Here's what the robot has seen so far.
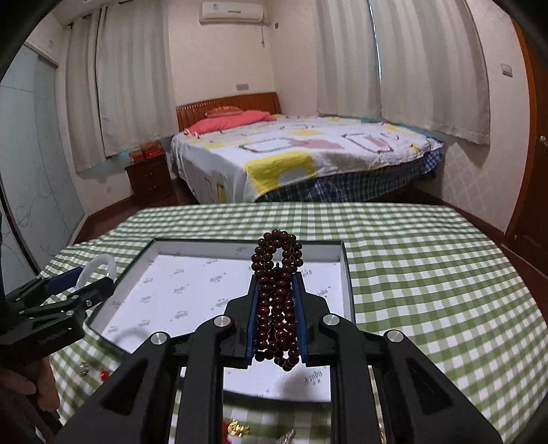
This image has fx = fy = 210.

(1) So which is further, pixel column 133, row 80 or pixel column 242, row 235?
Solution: pixel column 133, row 80
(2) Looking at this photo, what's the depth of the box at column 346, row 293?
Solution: about 227 millimetres
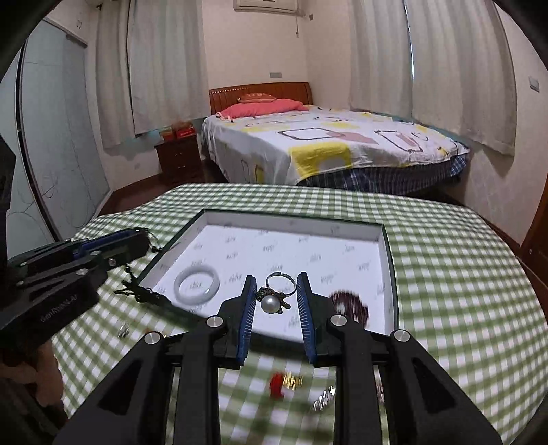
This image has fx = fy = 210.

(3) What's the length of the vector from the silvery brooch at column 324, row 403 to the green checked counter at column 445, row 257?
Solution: about 297 millimetres
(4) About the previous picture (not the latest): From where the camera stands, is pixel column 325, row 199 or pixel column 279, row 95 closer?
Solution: pixel column 325, row 199
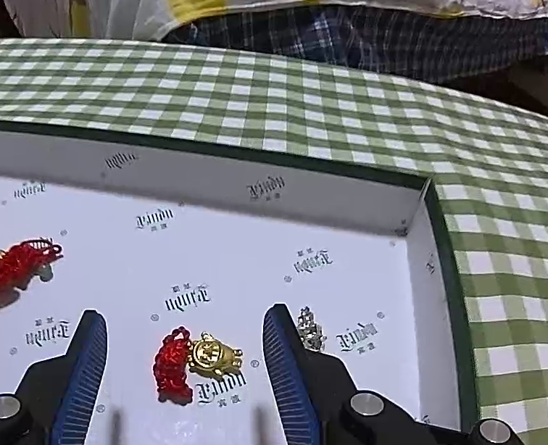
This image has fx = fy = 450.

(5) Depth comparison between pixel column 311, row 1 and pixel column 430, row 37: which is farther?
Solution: pixel column 430, row 37
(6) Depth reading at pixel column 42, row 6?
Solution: about 726 millimetres
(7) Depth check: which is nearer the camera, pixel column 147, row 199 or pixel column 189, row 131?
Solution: pixel column 147, row 199
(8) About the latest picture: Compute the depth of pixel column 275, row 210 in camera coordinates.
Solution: about 218 millimetres
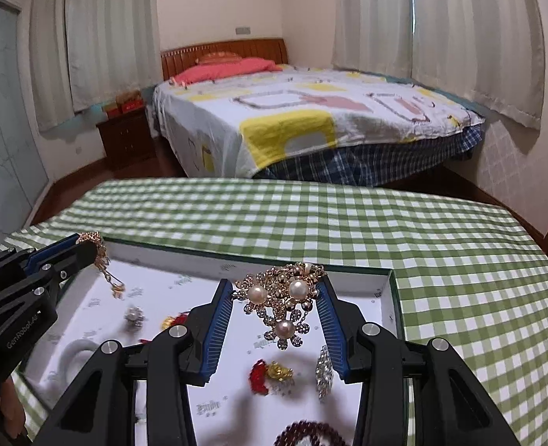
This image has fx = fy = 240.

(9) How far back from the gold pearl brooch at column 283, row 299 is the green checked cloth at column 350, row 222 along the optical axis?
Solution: about 213 millimetres
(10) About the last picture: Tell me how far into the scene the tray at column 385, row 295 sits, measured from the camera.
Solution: about 190 millimetres
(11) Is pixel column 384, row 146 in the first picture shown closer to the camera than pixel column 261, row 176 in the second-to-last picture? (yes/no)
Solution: no
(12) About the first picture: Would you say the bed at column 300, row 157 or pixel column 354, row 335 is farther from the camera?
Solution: the bed at column 300, row 157
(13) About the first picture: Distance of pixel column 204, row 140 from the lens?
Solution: about 1289 millimetres
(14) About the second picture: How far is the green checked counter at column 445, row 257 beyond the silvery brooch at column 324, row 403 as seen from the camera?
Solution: about 128 millimetres
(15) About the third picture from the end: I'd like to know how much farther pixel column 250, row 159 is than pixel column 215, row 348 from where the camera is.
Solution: about 757 millimetres
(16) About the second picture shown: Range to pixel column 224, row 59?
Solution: about 1865 millimetres
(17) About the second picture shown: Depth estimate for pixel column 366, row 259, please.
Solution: about 291 millimetres
